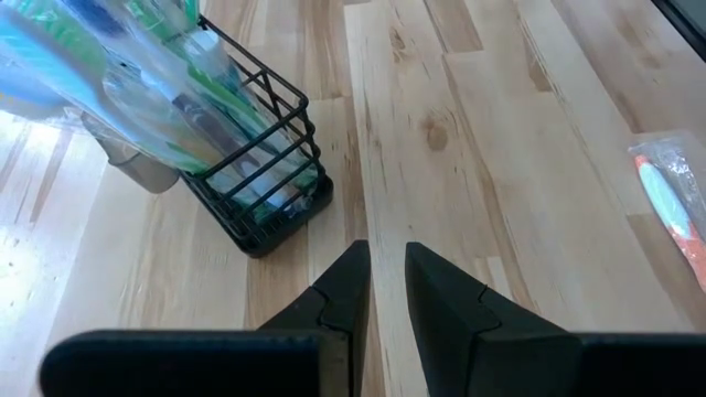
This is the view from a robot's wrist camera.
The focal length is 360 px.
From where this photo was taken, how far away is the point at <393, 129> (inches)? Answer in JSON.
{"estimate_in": 12.3}

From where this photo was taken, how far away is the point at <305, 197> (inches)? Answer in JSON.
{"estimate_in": 10.2}

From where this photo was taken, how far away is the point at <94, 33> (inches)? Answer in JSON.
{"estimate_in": 4.3}

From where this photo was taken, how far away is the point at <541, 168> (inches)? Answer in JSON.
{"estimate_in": 11.0}

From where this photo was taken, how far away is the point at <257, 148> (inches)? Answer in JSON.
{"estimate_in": 7.7}

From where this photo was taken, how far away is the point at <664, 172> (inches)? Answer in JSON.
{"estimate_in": 10.3}

